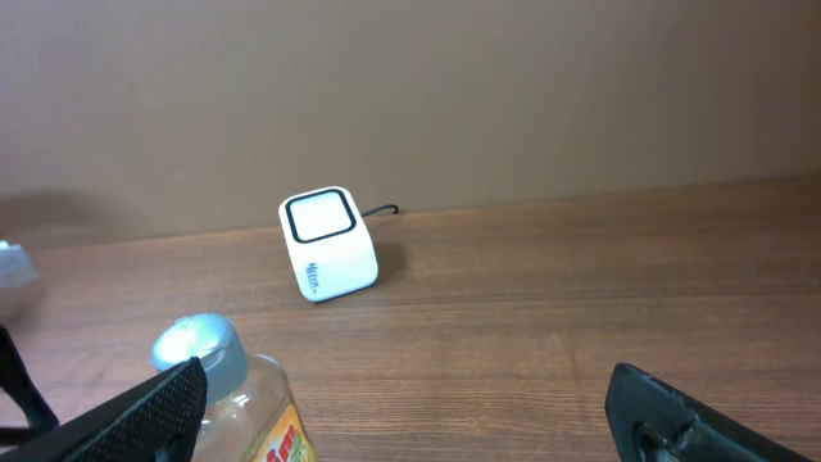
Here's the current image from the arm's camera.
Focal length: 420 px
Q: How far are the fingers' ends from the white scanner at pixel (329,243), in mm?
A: around 368 mm
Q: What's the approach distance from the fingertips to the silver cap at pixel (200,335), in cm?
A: around 5.7 cm
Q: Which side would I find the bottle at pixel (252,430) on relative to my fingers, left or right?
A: left
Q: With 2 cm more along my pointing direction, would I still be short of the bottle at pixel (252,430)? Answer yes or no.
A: yes
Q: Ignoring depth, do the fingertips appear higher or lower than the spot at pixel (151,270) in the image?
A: lower
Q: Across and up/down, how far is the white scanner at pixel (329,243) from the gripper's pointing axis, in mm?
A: left: 86 mm, down: 130 mm
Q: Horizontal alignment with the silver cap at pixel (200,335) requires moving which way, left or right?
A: left
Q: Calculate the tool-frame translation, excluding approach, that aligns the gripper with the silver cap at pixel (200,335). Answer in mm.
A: left: 80 mm, down: 33 mm
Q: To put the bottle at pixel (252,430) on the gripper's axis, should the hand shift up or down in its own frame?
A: down
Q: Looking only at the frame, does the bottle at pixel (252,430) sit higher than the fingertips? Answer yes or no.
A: no
